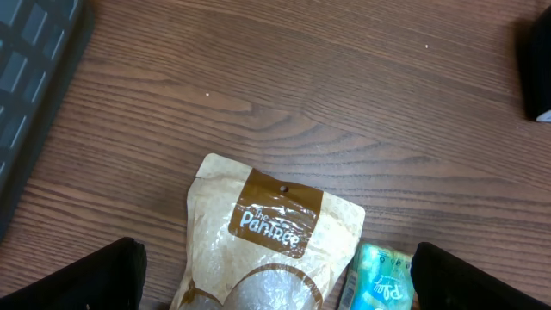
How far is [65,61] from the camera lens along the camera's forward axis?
23.4 cm

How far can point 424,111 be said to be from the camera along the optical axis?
0.29m

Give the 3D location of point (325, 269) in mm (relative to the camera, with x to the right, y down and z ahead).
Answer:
(42, 97, 238)

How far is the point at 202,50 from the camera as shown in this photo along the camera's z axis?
0.907 feet

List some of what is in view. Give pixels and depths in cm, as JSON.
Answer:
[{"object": "tan PanTree bag", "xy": [268, 251], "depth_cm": 22.7}]

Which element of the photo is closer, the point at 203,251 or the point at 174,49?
the point at 203,251

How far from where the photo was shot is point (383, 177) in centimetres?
27.4

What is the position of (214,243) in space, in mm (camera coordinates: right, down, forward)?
(-48, 68, 217)

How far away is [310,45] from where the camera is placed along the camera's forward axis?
28.9 centimetres

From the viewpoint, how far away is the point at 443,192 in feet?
0.91

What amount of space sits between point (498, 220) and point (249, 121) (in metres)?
0.27

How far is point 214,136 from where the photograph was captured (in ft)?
0.86

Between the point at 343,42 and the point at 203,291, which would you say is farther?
the point at 343,42

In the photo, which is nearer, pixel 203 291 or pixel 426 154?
pixel 203 291

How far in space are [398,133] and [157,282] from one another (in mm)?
265

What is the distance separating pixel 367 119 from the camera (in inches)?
11.09

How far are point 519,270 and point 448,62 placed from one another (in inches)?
8.78

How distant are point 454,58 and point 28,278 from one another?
457 millimetres
